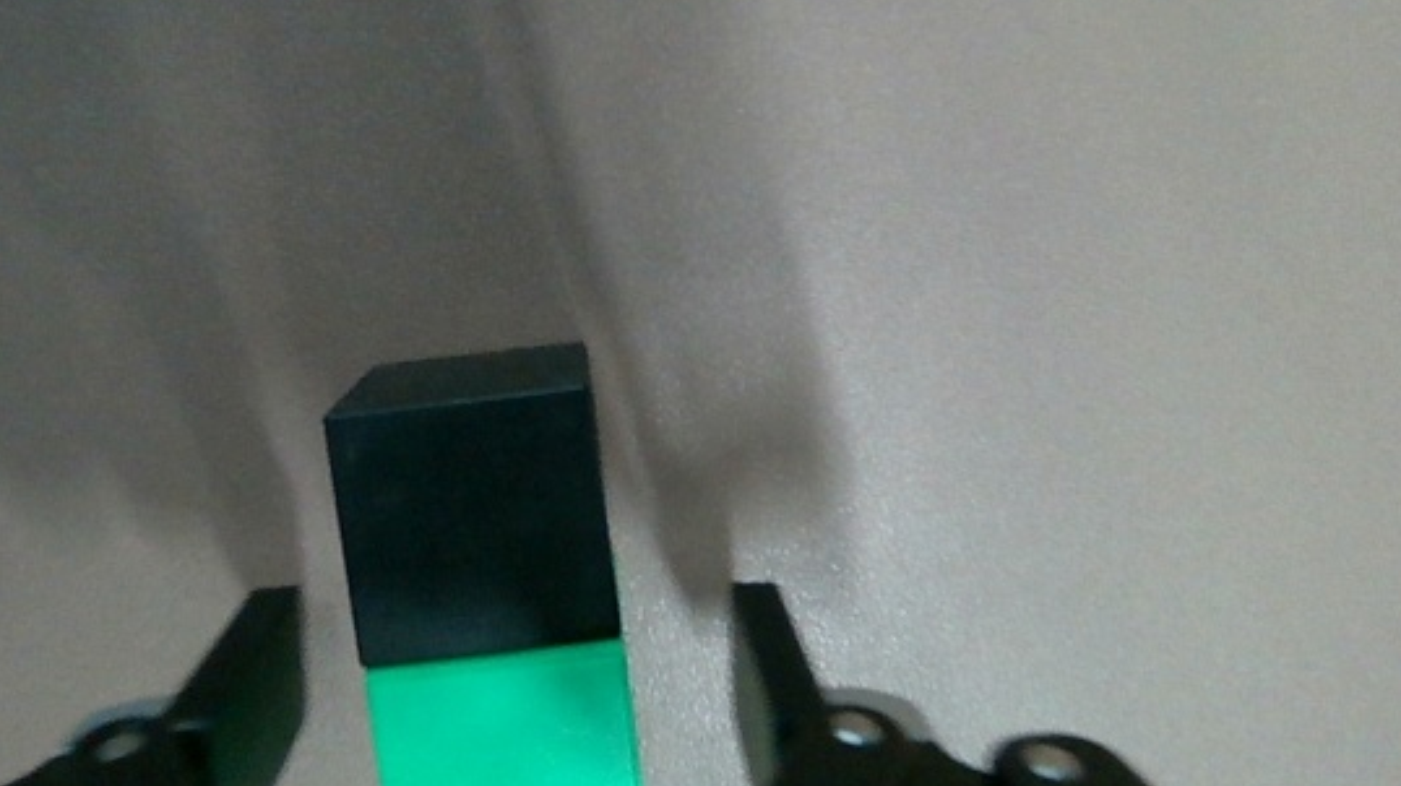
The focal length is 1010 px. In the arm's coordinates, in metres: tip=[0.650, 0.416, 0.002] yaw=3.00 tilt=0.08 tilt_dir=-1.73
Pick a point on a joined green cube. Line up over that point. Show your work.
Joined green cube: at (503, 761)
Where the gripper would land: (515, 623)
Gap right in the image ≈ 0.001 m
Gap up in the image ≈ 0.001 m
Image right, in the arm's axes = (cos(yaw), sin(yaw)) = (cos(3.00), sin(3.00)) = (-0.990, 0.141)
Image up, in the arm's axes = (-sin(yaw), cos(yaw)) = (-0.141, -0.990)
Move = gap right * image right + gap up * image up = 0.001 * (-0.990, 0.141) + 0.001 * (-0.141, -0.990) = (-0.001, -0.001) m
New position = tip + move = (0.650, 0.416) + (-0.001, -0.001) = (0.649, 0.415) m
Length of the move = sqrt((-0.001)^2 + (-0.001)^2) = 0.001 m
Lined up before moving (within 0.02 m)? 0.001 < 0.02, so yes
